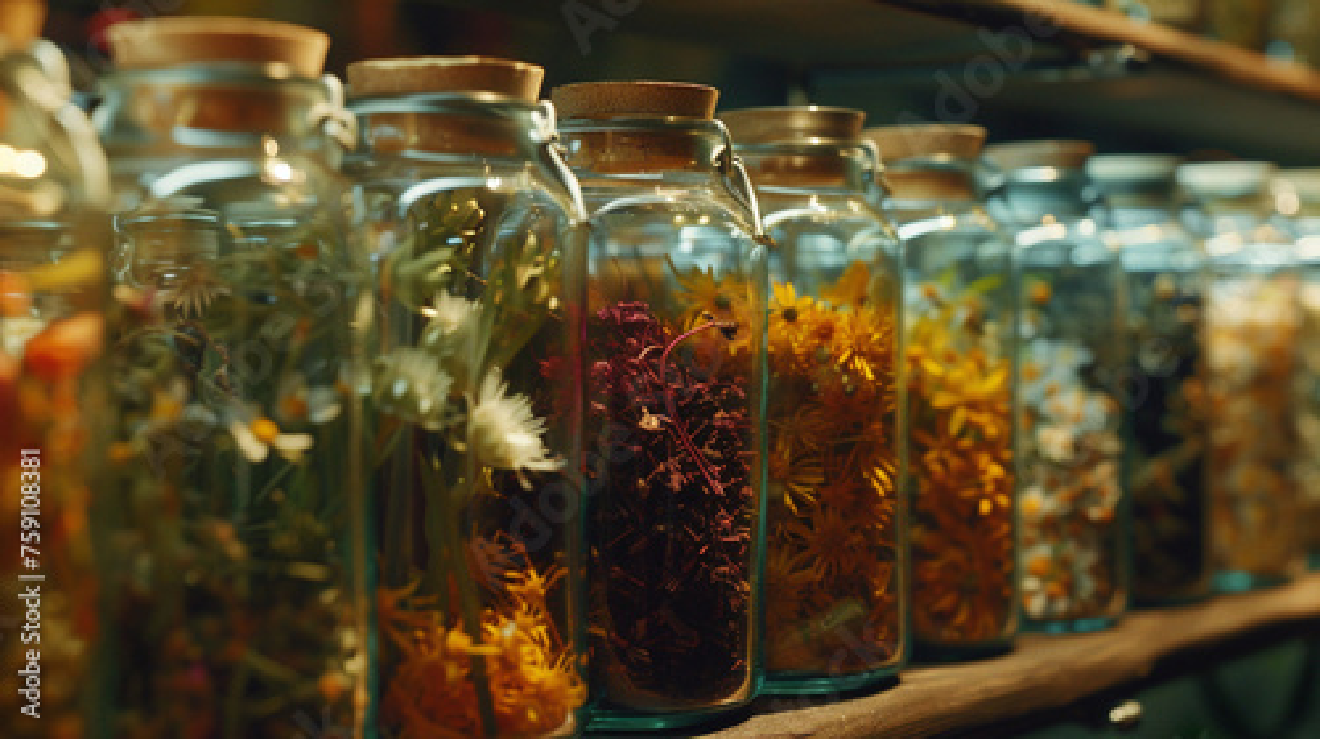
Operator: how long the jar lid seen at (x=217, y=43) in real life
Robot: 52 mm.
Operator: Whats the length of the small jar seen at (x=827, y=402)
Robot: 183 mm.
Operator: Going by actual dimensions, which is the bigger object here, the tall jar seen at (x=669, y=405) or the jar neck seen at (x=215, y=109)?
Robot: The tall jar.
